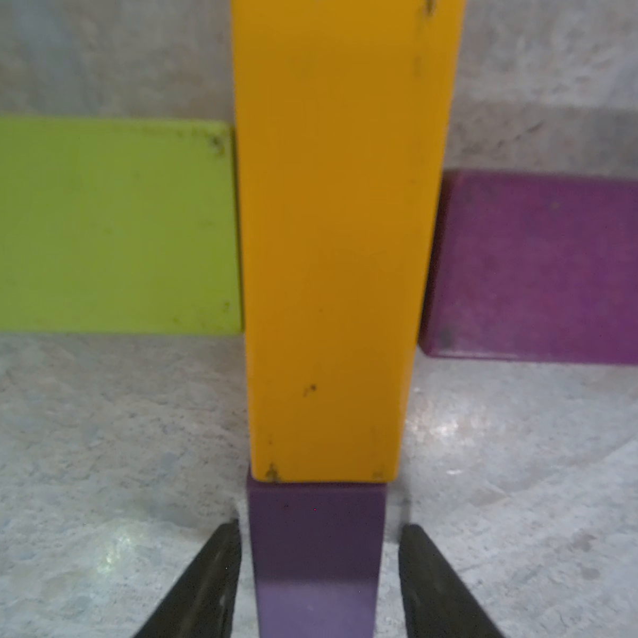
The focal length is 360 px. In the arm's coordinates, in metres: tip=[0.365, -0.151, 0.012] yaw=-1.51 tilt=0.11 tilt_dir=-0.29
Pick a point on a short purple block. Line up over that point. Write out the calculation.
Short purple block: pixel (316, 553)
Spot straight below the gripper: (321, 537)
Offset right in the picture ≈ -0.001 m
Offset up in the picture ≈ 0.013 m, after correcting for the viewing angle (in raw pixels, the point is below the landing spot)
Picture right, in the arm's axes = (cos(yaw), sin(yaw)) = (cos(-1.51), sin(-1.51)) = (0.061, -0.998)
Picture up, in the arm's axes = (-sin(yaw), cos(yaw)) = (0.998, 0.061)
Move = offset right * picture right + offset up * picture up = -0.001 * (0.061, -0.998) + 0.013 * (0.998, 0.061) = (0.013, 0.002) m
Goal = tip + move = (0.365, -0.151) + (0.013, 0.002) = (0.378, -0.149) m
Length of the move = sqrt(0.013^2 + 0.002^2) = 0.013 m
Lined up to begin with (within 0.02 m)? 0.013 < 0.02, so yes
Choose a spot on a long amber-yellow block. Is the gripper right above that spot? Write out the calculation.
Long amber-yellow block: pixel (338, 248)
Spot straight below the gripper: (321, 537)
Offset right in the picture ≈ 0.002 m
Offset up in the picture ≈ 0.074 m
Picture right, in the arm's axes = (cos(yaw), sin(yaw)) = (cos(-1.51), sin(-1.51)) = (0.061, -0.998)
Picture up, in the arm's axes = (-sin(yaw), cos(yaw)) = (0.998, 0.061)
Move = offset right * picture right + offset up * picture up = 0.002 * (0.061, -0.998) + 0.074 * (0.998, 0.061) = (0.074, 0.003) m
Goal = tip + move = (0.365, -0.151) + (0.074, 0.003) = (0.439, -0.148) m
Length of the move = sqrt(0.074^2 + 0.003^2) = 0.074 m
Lined up (within 0.02 m)? 0.074 >= 0.02, so no
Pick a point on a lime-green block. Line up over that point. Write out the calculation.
Lime-green block: pixel (39, 225)
Spot straight below the gripper: (321, 537)
Offset right in the picture ≈ -0.041 m
Offset up in the picture ≈ 0.078 m
Picture right, in the arm's axes = (cos(yaw), sin(yaw)) = (cos(-1.51), sin(-1.51)) = (0.061, -0.998)
Picture up, in the arm's axes = (-sin(yaw), cos(yaw)) = (0.998, 0.061)
Move = offset right * picture right + offset up * picture up = -0.041 * (0.061, -0.998) + 0.078 * (0.998, 0.061) = (0.075, 0.046) m
Goal = tip + move = (0.365, -0.151) + (0.075, 0.046) = (0.440, -0.105) m
Length of the move = sqrt(0.075^2 + 0.046^2) = 0.088 m
Lined up to begin with (within 0.02 m)? 0.088 >= 0.02, so no
